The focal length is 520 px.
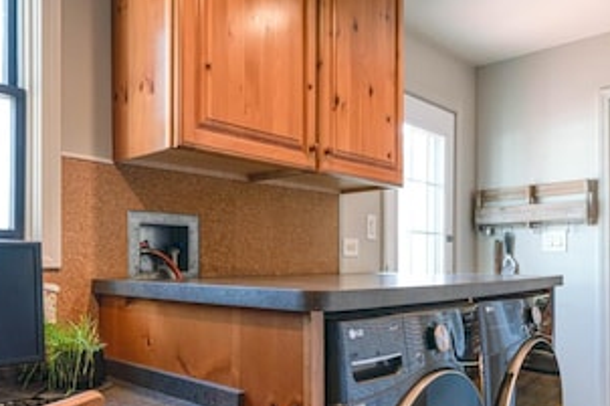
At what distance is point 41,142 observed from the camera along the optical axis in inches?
58.8

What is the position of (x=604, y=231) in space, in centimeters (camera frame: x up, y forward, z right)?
(-20, 330, 167)

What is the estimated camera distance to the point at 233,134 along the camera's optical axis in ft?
5.29

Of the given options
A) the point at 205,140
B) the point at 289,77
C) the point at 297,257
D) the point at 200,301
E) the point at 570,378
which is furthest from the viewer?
the point at 570,378

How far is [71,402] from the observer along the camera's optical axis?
669 millimetres

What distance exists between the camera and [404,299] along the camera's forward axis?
1.21 m

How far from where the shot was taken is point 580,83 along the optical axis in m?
3.53

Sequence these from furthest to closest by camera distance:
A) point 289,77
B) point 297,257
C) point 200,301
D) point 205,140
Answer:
point 297,257
point 289,77
point 205,140
point 200,301

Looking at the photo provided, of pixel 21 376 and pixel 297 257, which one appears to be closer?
pixel 21 376

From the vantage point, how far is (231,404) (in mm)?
1088

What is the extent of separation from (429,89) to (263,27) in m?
1.88

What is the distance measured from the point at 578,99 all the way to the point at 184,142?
284 centimetres

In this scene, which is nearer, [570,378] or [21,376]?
[21,376]

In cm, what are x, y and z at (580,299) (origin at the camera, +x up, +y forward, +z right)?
(-61, 331, 158)

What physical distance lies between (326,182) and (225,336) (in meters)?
1.26

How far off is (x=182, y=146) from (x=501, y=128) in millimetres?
2817

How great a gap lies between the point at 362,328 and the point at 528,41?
2.96 m

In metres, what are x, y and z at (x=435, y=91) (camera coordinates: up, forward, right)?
(0.63, 3.49, 0.75)

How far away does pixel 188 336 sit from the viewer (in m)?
1.21

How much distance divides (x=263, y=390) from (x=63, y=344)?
1.88ft

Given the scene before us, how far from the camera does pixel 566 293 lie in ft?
11.1

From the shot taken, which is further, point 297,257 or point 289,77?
point 297,257

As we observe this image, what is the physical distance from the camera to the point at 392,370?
113 cm
